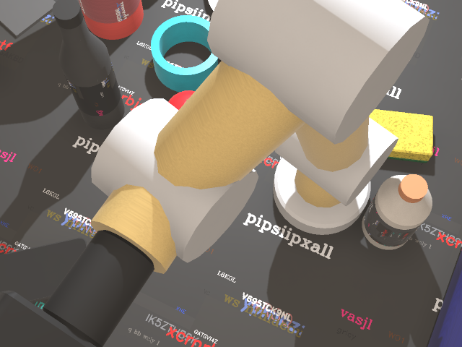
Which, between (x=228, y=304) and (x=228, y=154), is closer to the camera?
(x=228, y=154)

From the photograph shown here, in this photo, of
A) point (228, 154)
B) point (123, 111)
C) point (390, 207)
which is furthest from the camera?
point (123, 111)

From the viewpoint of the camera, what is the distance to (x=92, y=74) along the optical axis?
2.579 feet

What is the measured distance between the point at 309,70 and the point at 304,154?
342mm

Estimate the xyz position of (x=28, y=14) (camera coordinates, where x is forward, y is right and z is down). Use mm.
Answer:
(980, -303, -237)

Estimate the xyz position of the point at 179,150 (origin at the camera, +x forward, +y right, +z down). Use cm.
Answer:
(48.3, -3.8, -1.7)

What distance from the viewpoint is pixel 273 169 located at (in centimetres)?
89.0

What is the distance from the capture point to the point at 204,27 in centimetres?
92.3

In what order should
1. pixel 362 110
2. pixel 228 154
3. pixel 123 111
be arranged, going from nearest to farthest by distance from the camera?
1. pixel 362 110
2. pixel 228 154
3. pixel 123 111

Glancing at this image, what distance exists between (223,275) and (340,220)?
16.3 cm

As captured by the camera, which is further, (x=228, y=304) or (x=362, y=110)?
(x=228, y=304)

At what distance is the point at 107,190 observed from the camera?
53.9 centimetres

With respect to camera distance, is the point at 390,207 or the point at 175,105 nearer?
the point at 390,207

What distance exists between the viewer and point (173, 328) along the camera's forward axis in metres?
0.806

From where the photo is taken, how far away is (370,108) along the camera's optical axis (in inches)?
17.21

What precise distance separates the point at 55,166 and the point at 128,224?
0.426 m

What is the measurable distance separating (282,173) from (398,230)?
0.545 feet

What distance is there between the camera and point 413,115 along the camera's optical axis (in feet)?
2.925

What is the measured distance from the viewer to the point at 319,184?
2.435 feet

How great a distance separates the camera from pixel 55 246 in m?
0.837

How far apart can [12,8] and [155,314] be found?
0.513m

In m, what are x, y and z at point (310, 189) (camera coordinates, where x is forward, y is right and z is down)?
(0.793, 0.097, 0.019)
